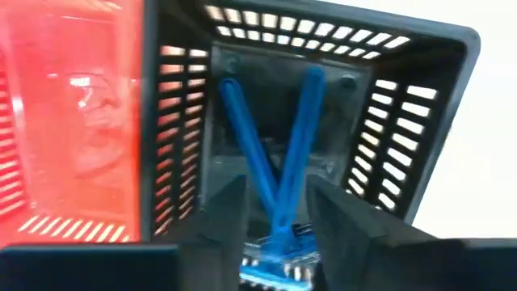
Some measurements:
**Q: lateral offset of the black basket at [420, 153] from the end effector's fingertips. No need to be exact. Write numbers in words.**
right: five centimetres

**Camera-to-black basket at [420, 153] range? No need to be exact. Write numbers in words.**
ten centimetres

